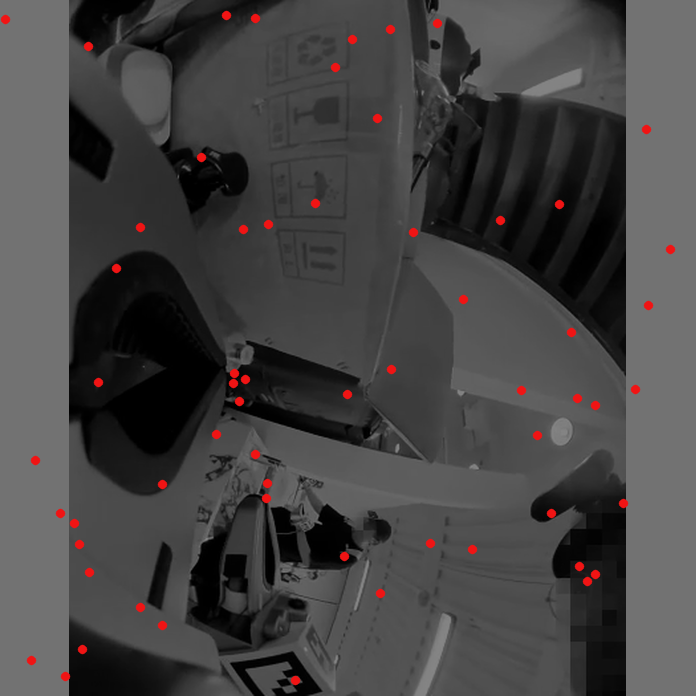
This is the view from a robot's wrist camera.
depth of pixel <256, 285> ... 23.3 cm
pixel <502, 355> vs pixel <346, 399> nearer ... pixel <502, 355>
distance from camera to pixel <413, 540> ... 255.8 cm
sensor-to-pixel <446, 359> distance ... 54.3 cm
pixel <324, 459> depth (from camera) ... 109.7 cm
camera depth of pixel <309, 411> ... 103.3 cm
